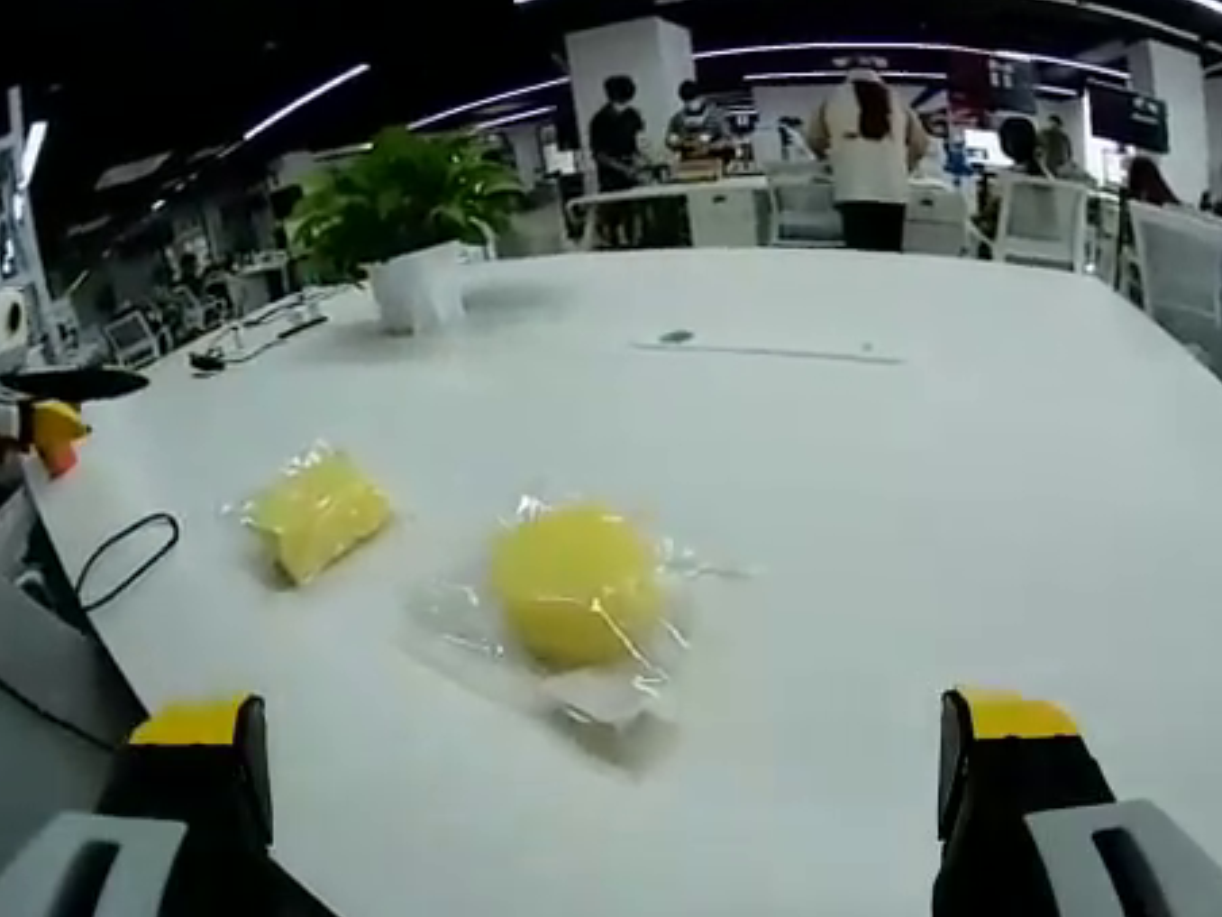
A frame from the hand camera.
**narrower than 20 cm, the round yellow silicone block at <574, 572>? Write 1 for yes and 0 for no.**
1

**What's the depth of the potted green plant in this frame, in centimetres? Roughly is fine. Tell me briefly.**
About 74 cm from the camera.

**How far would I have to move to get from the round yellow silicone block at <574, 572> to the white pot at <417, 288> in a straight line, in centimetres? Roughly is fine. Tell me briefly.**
approx 69 cm

